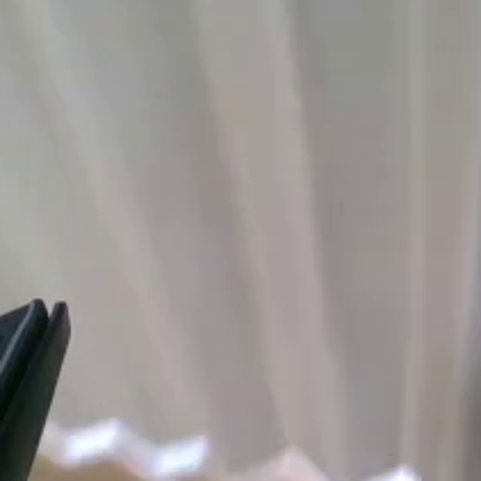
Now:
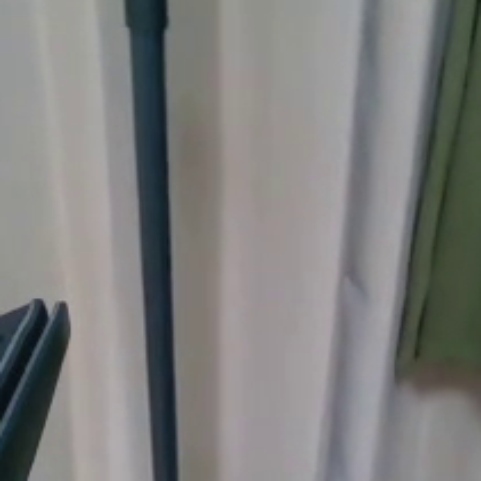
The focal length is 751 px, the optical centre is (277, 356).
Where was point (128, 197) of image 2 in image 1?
out of view
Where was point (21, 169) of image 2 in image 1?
[398, 206]
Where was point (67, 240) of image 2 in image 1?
[430, 258]
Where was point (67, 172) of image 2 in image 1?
[438, 209]
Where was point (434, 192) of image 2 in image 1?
out of view
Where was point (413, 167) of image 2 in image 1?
out of view
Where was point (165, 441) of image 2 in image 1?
out of view
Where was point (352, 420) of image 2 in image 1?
out of view
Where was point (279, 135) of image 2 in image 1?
out of view
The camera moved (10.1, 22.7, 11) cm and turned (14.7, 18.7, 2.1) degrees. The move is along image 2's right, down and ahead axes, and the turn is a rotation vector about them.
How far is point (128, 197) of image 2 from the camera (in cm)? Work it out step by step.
Match in image 1: out of view, so can't triangulate
Depth ≈ 70.9 cm
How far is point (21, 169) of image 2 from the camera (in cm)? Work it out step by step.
Match in image 1: (398, 206)
Lens distortion: small
Corrected for the turn = (398, 206) rotated by (-14.7, -18.7, -2.1) degrees = (147, 403)
Parallax in y = 403 − 169 = 234 px
Pixels from centre = 403 − 356 = 47 px
Depth = (focal length × move down − pixels from centre × move ahead) ÷ parallax = (751 × 22.7 − 47 × 11) ÷ 234 = (17047.7 − 517) ÷ 234 = 16530.7 ÷ 234 = 70.6 cm
